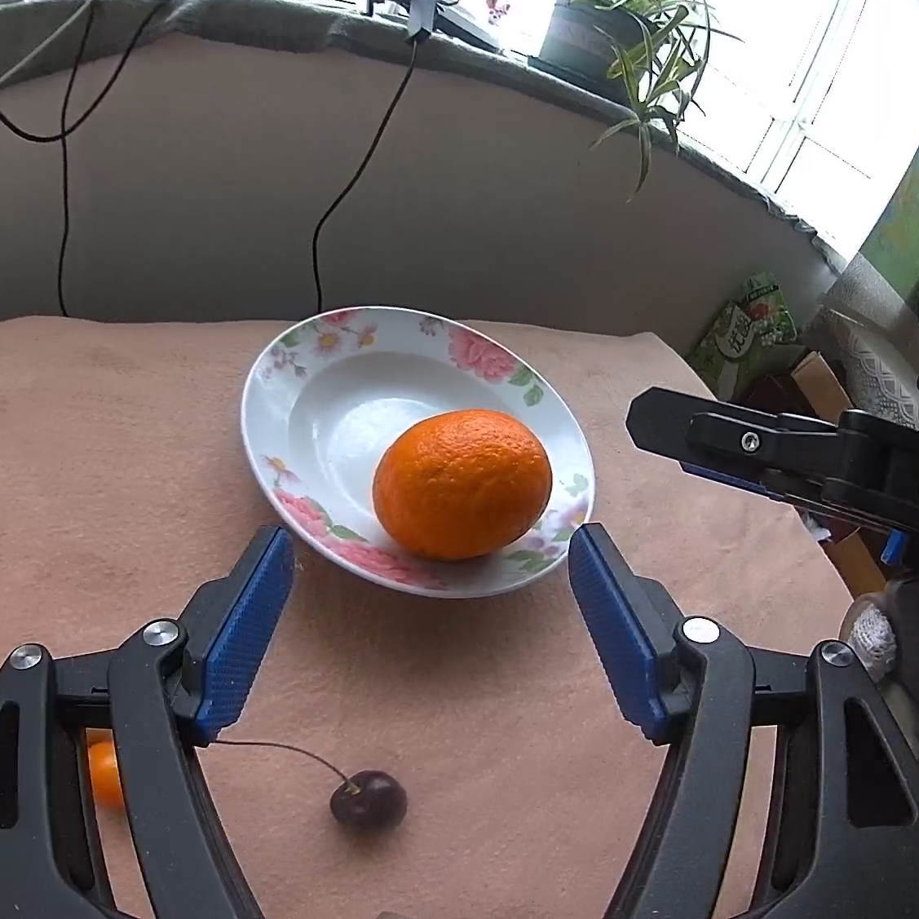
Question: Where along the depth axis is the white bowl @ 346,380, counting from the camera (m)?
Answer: 0.273

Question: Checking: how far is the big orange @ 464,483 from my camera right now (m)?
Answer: 0.173

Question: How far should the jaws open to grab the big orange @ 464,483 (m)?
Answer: 0.069

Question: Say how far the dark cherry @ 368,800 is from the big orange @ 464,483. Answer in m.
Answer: 0.116

